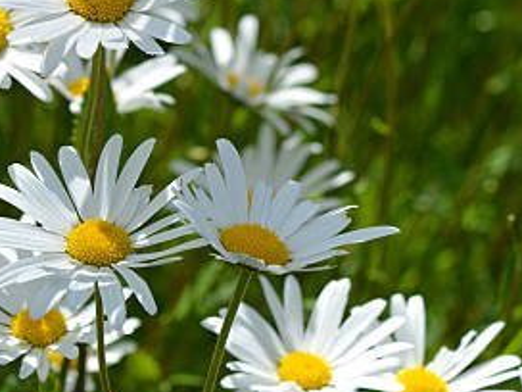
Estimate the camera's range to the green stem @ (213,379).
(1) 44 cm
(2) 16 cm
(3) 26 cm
1
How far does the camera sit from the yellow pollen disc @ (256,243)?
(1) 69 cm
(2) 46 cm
2
